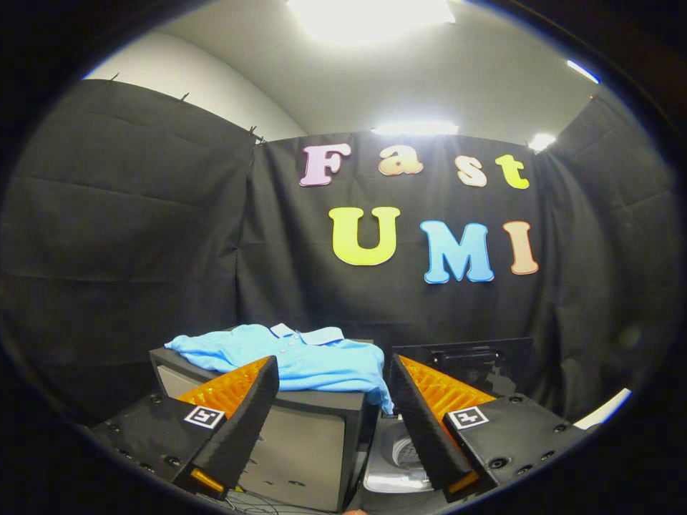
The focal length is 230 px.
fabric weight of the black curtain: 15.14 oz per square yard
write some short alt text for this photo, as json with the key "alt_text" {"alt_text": "fisheye view from a two-fingered gripper facing a folded piece of clothing, with colourful letters on a black curtain behind"}
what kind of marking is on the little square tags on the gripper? black and white marker code
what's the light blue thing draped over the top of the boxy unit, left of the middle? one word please shirt
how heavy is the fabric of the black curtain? the black curtain's fabric weighs 15.14 oz per square yard.
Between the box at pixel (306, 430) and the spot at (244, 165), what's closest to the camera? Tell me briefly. The box at pixel (306, 430) is closest.
